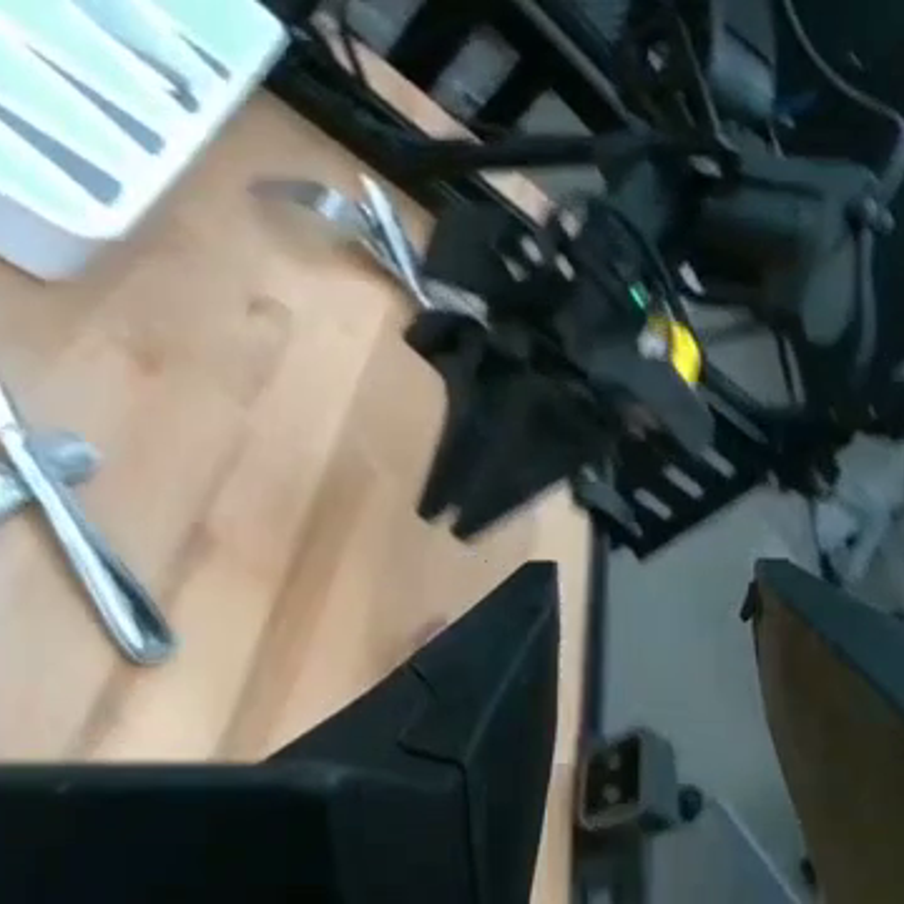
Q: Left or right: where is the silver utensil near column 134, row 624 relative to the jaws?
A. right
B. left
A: B
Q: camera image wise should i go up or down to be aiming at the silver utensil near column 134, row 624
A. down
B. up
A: A
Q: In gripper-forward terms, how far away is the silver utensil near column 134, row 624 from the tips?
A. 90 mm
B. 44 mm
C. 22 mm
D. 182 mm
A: D
